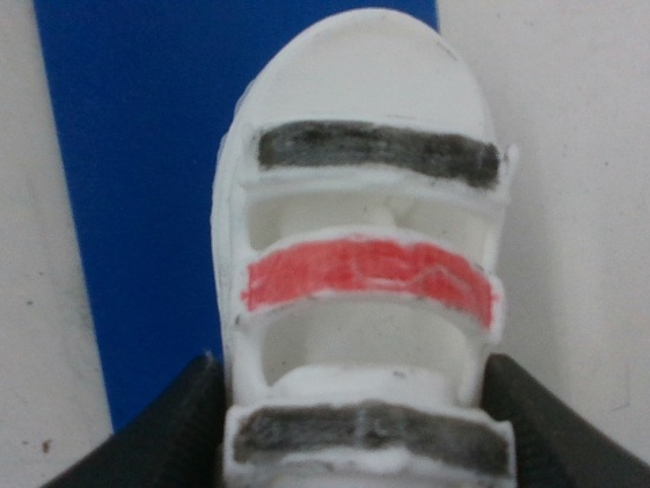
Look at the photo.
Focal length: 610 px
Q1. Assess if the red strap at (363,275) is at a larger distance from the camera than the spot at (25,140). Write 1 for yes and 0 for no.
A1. 0

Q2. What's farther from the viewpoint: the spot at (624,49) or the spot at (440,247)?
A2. The spot at (624,49)

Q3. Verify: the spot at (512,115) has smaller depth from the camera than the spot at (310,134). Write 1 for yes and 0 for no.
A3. 0

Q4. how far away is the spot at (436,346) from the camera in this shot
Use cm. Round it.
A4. 9 centimetres

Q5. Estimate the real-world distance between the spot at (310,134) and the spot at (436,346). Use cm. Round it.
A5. 4 centimetres

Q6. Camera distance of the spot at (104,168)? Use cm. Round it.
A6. 14 centimetres

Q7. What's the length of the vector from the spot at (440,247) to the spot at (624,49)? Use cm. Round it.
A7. 13 centimetres

